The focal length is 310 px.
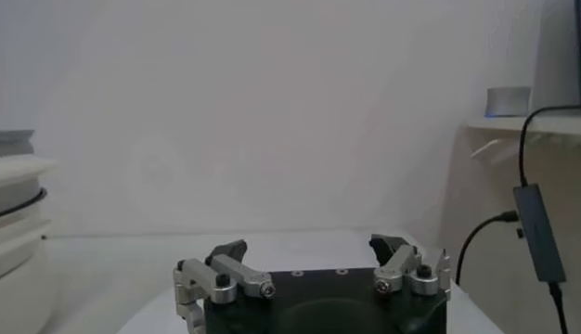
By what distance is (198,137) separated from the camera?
584mm

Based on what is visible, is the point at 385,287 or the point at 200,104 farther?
the point at 200,104

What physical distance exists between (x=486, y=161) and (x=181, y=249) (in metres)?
0.59

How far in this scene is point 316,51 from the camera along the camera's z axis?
0.56 meters

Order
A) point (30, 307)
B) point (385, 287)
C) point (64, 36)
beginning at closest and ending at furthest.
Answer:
point (385, 287)
point (30, 307)
point (64, 36)

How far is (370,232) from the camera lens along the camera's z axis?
609 mm

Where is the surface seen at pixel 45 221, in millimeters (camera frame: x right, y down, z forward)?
(-244, 54, 302)

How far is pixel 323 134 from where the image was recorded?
0.59 meters

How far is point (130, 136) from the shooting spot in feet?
1.90

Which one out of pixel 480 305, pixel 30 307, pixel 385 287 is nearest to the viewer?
pixel 385 287

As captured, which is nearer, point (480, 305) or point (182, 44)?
point (182, 44)

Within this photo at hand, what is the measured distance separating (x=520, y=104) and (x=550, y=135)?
0.07 metres

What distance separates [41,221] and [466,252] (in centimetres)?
71.5

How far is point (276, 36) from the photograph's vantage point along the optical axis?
554 mm

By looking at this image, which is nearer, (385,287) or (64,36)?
(385,287)

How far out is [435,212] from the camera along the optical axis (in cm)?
63.3

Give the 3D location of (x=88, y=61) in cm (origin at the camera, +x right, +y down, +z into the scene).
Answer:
(-36.3, -18.9, 55.0)

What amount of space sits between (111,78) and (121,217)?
26.7cm

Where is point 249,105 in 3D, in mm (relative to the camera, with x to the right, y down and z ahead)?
(-77, -115, 576)

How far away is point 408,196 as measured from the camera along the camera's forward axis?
62.4 cm

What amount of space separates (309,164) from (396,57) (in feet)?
0.84

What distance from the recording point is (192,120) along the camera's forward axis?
1.892ft

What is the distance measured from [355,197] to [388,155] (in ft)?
0.34
